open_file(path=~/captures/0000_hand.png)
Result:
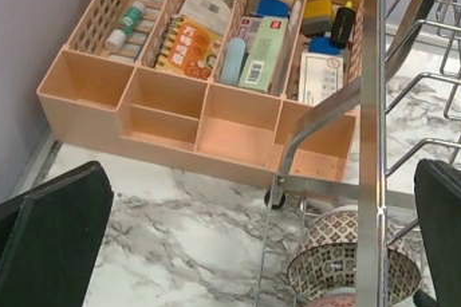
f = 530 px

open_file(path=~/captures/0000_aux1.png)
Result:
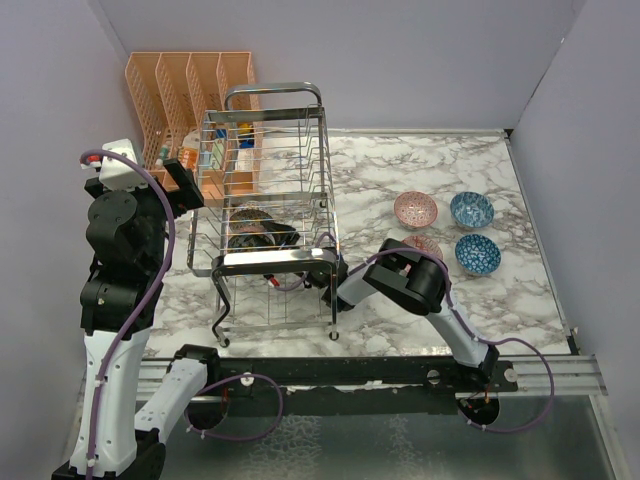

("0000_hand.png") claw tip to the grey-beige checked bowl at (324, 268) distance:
0.310 m
